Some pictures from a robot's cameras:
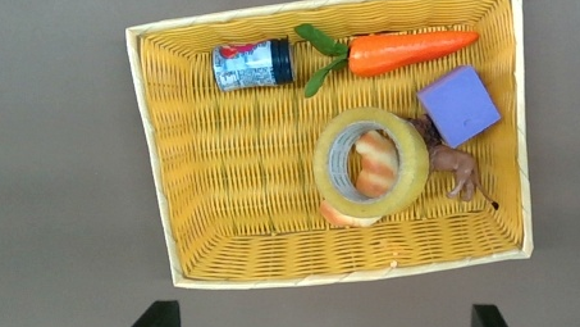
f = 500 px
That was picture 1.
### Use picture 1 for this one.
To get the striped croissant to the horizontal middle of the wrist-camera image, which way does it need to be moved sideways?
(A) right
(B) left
(B) left

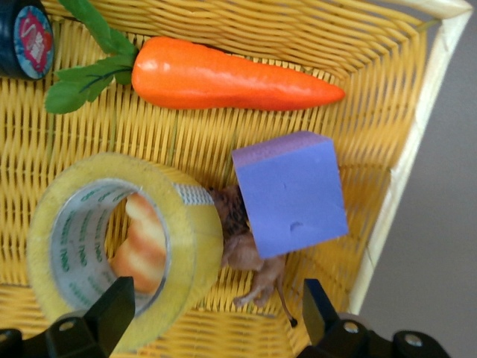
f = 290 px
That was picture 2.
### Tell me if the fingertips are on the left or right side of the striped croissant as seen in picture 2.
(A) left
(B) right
(B) right

